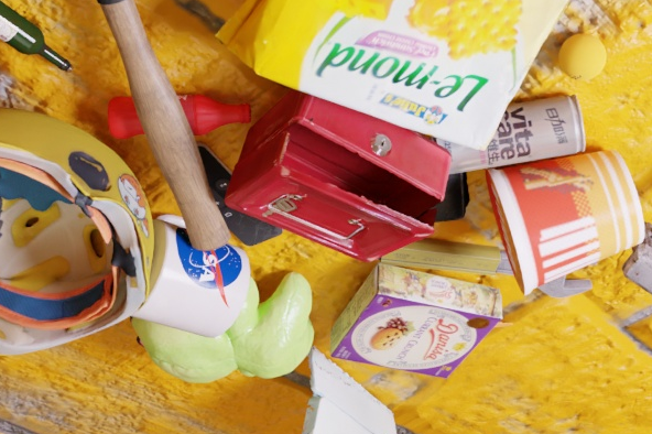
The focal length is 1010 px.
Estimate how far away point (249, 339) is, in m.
1.010
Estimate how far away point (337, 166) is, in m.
0.825
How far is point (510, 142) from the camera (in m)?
0.887
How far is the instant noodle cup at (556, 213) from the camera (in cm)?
96.1
